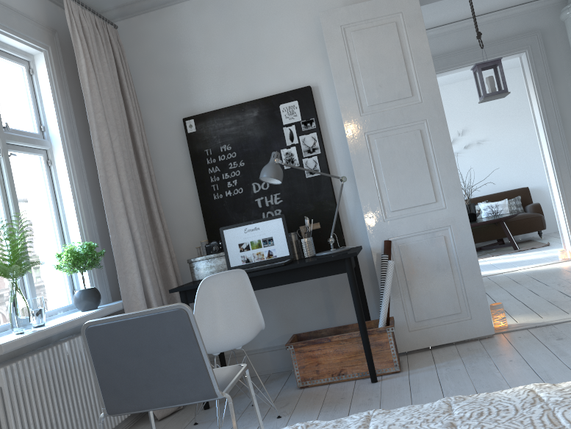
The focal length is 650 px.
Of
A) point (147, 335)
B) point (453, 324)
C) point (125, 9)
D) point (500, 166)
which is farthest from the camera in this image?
point (500, 166)

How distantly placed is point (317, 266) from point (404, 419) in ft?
8.94

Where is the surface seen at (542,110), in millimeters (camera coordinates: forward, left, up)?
(7174, -2772, 1128)

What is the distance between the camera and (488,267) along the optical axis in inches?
320

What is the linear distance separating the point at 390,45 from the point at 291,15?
744 mm

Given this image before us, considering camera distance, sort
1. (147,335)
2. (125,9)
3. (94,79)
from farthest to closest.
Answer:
1. (125,9)
2. (94,79)
3. (147,335)

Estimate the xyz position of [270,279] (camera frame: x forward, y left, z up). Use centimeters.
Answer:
(390, 9, -39)

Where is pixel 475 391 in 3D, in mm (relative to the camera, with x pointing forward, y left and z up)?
(3251, -930, -864)

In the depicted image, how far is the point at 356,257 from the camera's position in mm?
4325

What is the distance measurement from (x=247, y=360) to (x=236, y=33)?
2.34m

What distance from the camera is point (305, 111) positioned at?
452 cm

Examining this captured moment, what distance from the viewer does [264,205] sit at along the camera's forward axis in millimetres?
4575

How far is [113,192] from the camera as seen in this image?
396cm

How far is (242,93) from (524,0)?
13.0 feet

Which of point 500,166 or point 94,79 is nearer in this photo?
point 94,79

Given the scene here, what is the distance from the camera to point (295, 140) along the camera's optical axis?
454 centimetres

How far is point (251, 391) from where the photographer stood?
2.71 meters

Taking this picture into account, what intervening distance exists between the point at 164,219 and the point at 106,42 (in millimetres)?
1287

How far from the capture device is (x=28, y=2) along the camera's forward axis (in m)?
3.88

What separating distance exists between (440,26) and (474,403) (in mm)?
6758

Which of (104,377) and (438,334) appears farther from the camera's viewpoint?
(438,334)

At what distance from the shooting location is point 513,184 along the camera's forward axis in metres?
11.1

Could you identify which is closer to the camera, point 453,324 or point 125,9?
point 453,324
